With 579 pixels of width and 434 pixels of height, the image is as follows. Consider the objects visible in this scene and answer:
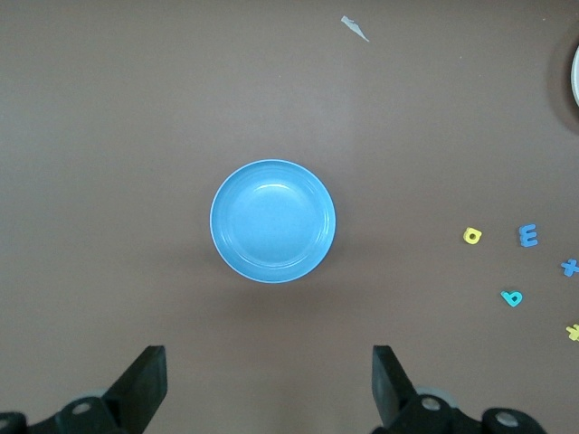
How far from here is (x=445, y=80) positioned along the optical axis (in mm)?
551

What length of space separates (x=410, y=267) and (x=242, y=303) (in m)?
0.29

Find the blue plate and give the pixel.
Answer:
(272, 221)

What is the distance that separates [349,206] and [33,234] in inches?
20.66

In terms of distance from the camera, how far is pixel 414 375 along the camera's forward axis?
2.034 ft

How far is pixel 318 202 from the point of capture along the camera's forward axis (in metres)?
0.56

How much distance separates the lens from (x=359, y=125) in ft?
1.83

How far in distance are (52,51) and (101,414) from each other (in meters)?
0.62

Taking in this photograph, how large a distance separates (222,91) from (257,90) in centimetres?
5.5

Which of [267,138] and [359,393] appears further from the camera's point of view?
[359,393]

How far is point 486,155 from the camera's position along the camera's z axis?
1.867 feet

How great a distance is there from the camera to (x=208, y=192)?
570 mm

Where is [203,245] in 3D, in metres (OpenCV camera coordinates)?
(-0.148, 0.041, 0.582)

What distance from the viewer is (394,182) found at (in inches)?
22.56

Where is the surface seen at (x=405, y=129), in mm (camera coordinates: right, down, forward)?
(182, -146, 561)

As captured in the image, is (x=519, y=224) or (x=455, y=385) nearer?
(x=519, y=224)

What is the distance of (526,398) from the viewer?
0.63 meters
